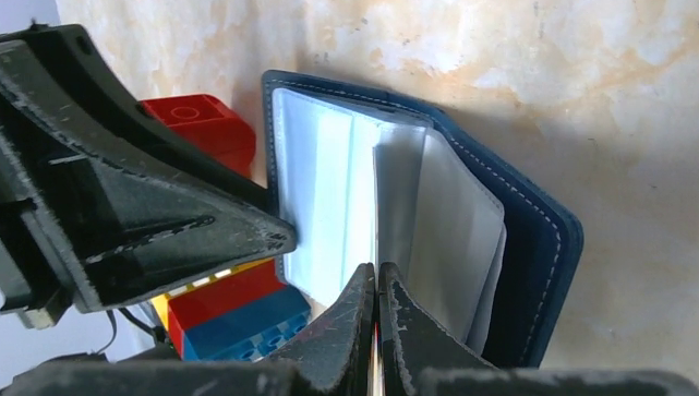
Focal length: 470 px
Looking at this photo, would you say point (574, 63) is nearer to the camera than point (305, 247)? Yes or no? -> yes
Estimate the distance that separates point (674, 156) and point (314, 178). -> 123 millimetres
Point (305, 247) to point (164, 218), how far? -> 58 millimetres
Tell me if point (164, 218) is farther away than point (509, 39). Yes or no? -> yes
